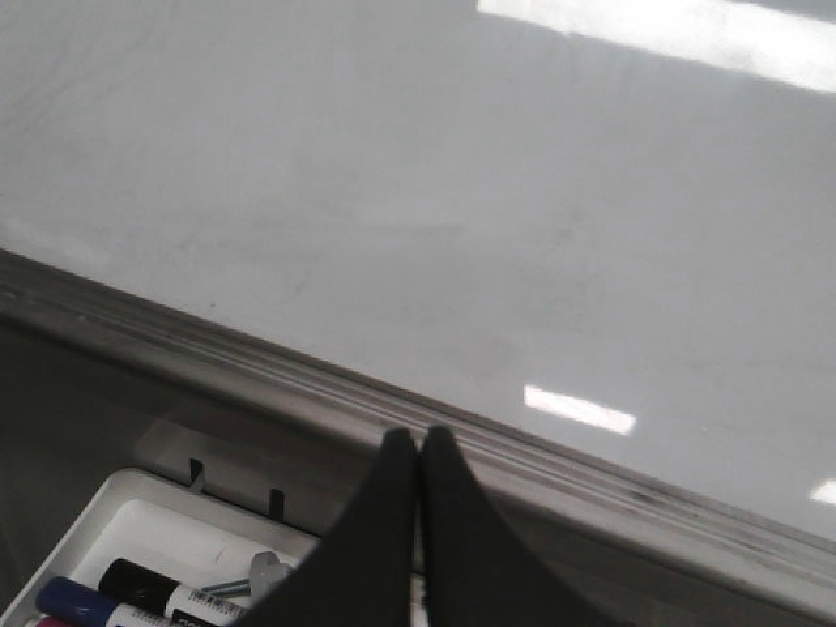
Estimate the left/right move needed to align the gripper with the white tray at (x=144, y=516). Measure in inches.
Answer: 5.1 inches left
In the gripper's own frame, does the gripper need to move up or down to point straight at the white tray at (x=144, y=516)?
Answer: down
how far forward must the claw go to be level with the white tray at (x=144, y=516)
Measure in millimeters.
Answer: 153 millimeters
